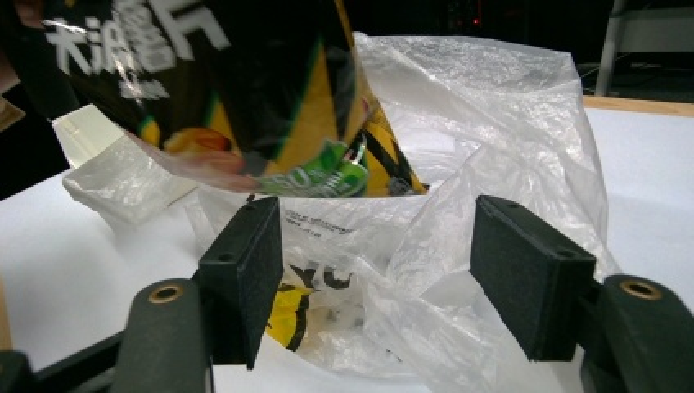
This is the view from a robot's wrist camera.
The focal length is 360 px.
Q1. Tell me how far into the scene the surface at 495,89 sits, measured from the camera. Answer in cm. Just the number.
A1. 18.4

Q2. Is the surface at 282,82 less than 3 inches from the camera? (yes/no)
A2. no

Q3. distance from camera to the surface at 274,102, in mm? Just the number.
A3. 131

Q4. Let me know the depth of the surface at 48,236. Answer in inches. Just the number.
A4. 16.4

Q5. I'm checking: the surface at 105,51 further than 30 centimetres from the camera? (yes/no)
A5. no

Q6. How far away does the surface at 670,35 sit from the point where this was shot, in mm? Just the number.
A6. 1258

